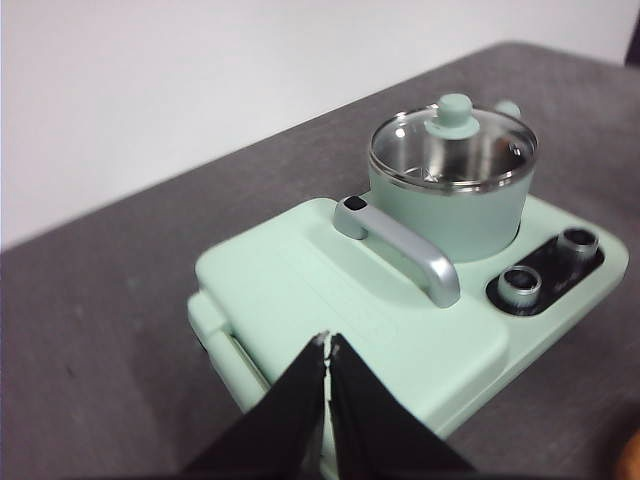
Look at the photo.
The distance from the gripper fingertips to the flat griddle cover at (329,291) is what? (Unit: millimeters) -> 266 millimetres
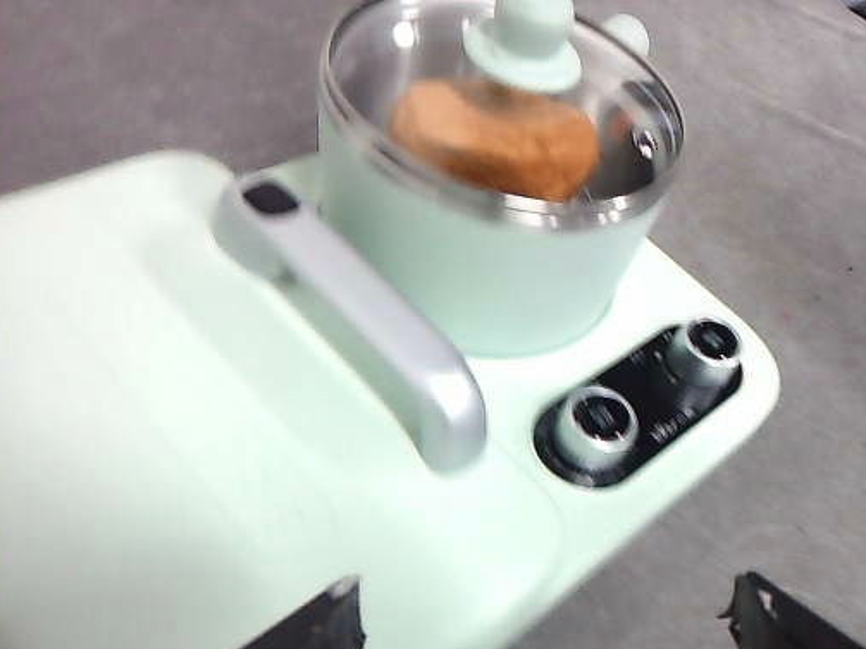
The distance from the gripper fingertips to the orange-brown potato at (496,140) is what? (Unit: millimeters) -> 254 millimetres
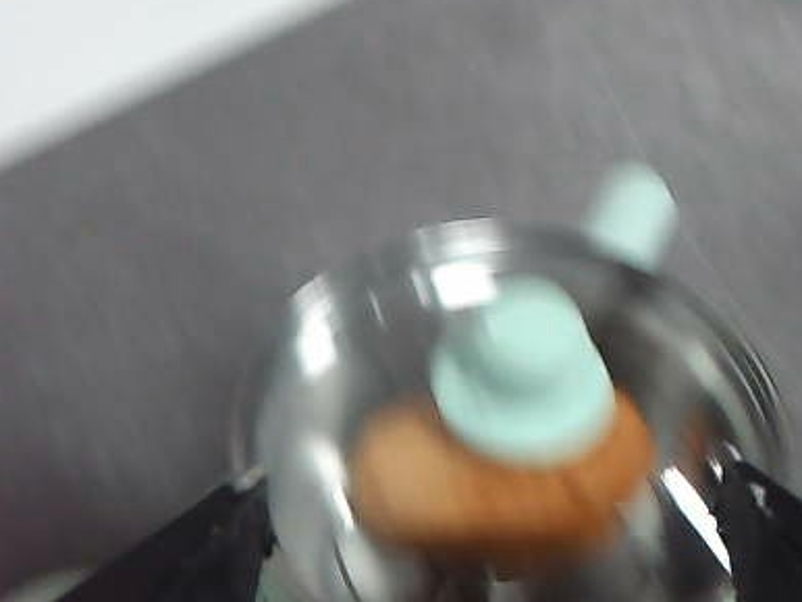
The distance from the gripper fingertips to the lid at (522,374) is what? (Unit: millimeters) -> 115 millimetres
